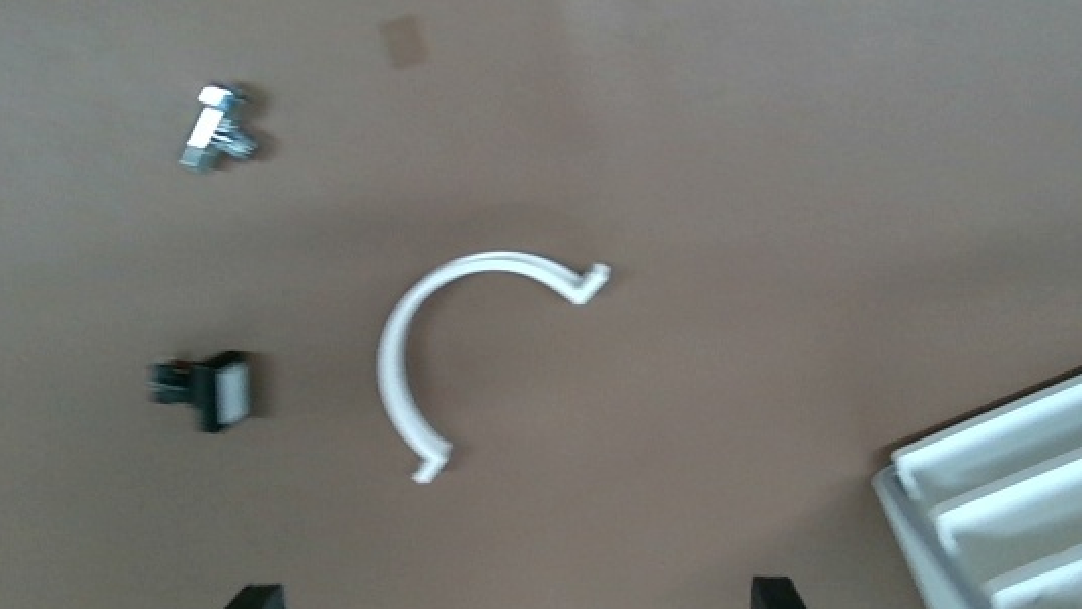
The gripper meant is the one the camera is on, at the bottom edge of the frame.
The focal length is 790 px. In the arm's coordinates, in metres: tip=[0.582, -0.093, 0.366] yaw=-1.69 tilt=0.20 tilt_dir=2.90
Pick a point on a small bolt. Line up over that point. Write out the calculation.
Small bolt: pixel (216, 128)
Where the gripper would land: (569, 232)
Offset right in the picture ~ -0.222 m
Offset up in the picture ~ 0.073 m
Picture right, in the arm's axes = (cos(yaw), sin(yaw)) = (cos(-1.69), sin(-1.69)) = (-0.119, -0.993)
Picture up, in the arm's axes = (-sin(yaw), cos(yaw)) = (0.993, -0.119)
Move = offset right * picture right + offset up * picture up = -0.222 * (-0.119, -0.993) + 0.073 * (0.993, -0.119) = (0.099, 0.212) m
Target = tip + move = (0.582, -0.093) + (0.099, 0.212) = (0.681, 0.119) m
Length of the move = sqrt(0.099**2 + 0.212**2) = 0.234 m
Lined up to begin with (within 0.02 m)? 0.234 >= 0.02, so no
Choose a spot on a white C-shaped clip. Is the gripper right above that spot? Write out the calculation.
White C-shaped clip: pixel (394, 362)
Where the gripper would land: (569, 232)
Offset right in the picture ~ -0.120 m
Offset up in the picture ~ -0.085 m
Picture right, in the arm's axes = (cos(yaw), sin(yaw)) = (cos(-1.69), sin(-1.69)) = (-0.119, -0.993)
Picture up, in the arm's axes = (-sin(yaw), cos(yaw)) = (0.993, -0.119)
Move = offset right * picture right + offset up * picture up = -0.120 * (-0.119, -0.993) + (-0.085) * (0.993, -0.119) = (-0.070, 0.129) m
Target = tip + move = (0.582, -0.093) + (-0.070, 0.129) = (0.512, 0.036) m
Length of the move = sqrt((-0.070)**2 + 0.129**2) = 0.147 m
Lined up (within 0.02 m)? 0.147 >= 0.02, so no
